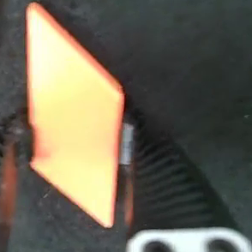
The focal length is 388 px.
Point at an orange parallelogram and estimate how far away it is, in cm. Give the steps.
Position in the image: (70, 84)
Edge pixels: (28, 116), (124, 114)
Apparent span = sqrt((124 - 28)**2 + (116 - 114)**2) = 96 px
Real span ~ 2.8 cm
Distance = focal length * real span / apparent span = 388 * 2.8 / 96 = 11.3 cm
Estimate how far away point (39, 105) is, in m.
0.111
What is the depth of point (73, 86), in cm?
10.7
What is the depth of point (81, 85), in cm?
10.6
